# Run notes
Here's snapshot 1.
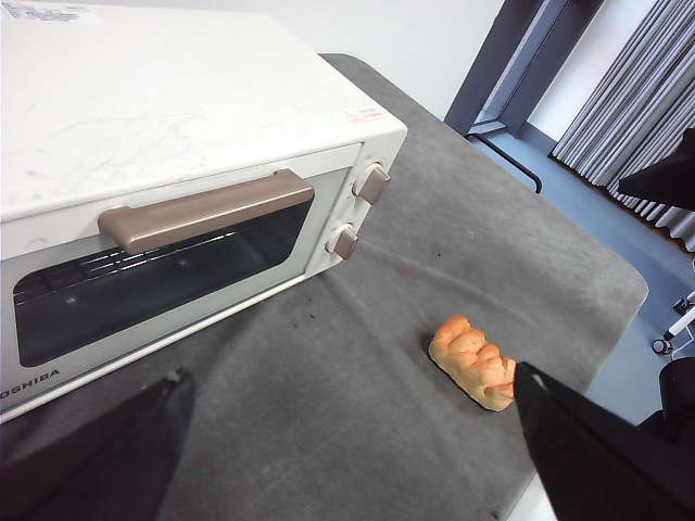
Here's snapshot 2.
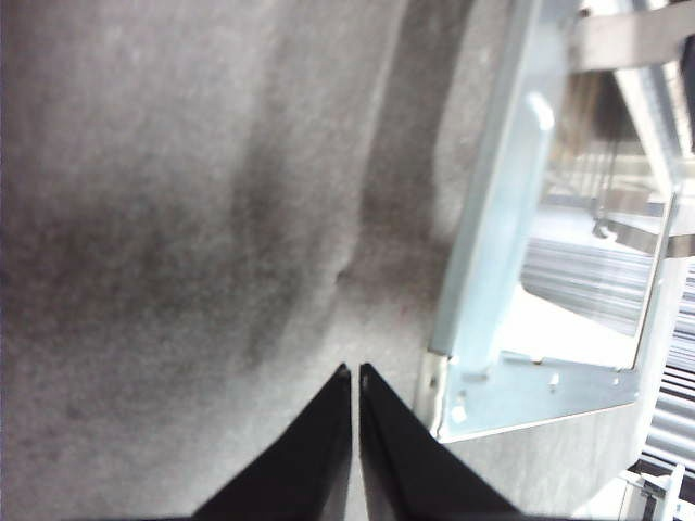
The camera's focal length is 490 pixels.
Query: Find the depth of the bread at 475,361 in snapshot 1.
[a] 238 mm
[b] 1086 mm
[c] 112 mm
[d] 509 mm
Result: [d]
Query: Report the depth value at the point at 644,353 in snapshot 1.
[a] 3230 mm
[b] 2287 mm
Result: [b]
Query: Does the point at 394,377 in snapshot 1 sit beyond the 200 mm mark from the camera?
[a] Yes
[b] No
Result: [a]
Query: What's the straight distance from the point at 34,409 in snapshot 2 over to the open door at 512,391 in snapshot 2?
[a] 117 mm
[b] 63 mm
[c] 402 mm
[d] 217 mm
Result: [a]
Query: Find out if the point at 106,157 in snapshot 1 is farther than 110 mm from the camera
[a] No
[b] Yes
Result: [b]
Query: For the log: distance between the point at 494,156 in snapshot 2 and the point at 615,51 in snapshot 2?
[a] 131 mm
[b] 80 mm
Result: [a]
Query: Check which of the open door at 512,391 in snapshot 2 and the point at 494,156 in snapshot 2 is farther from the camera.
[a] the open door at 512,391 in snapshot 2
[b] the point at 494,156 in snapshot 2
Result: [a]
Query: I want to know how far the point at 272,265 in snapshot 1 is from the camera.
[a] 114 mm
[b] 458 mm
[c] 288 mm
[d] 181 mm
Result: [b]
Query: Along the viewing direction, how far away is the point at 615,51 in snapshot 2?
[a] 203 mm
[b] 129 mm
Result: [a]
